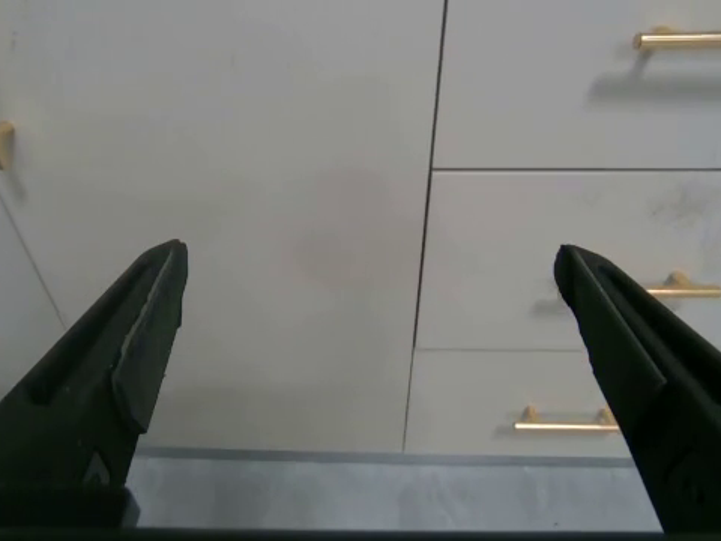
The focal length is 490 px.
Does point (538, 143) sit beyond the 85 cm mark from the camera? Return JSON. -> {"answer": false}
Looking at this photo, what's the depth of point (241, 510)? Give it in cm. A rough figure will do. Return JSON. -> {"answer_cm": 70}
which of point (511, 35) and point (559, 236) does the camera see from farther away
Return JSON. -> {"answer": "point (559, 236)"}
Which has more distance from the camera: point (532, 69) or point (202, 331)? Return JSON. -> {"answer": "point (202, 331)"}
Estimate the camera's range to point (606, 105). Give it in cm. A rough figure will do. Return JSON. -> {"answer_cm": 37}
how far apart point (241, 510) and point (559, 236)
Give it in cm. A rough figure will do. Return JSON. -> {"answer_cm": 57}
